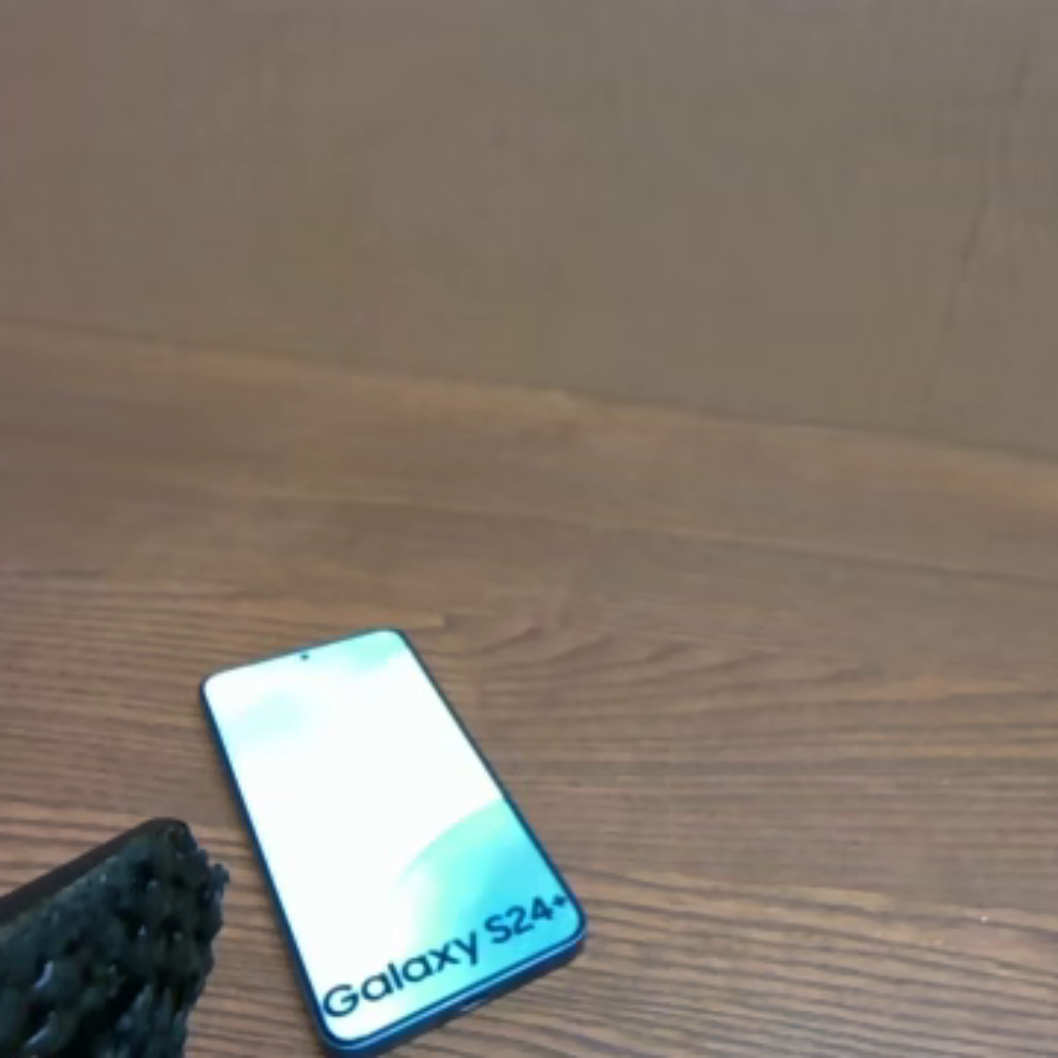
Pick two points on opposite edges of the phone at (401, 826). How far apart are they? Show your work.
Actual size ≈ 7.2 cm
Edge pixels: (268, 872), (504, 791)
Size in pixels = √((504 − 268)² + (872 − 791)²) = 250 px
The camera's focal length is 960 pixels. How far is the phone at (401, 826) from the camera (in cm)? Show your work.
Depth = focal length × actual size / size in pixels = 960 × 7.2 / 250 = 27.6 cm
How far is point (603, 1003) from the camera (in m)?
0.26
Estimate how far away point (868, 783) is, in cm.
34.5
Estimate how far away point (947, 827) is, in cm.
33.1
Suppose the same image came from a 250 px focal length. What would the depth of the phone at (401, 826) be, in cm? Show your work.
Depth = focal length × actual size / size in pixels = 250 × 7.2 / 250 = 7.2 cm
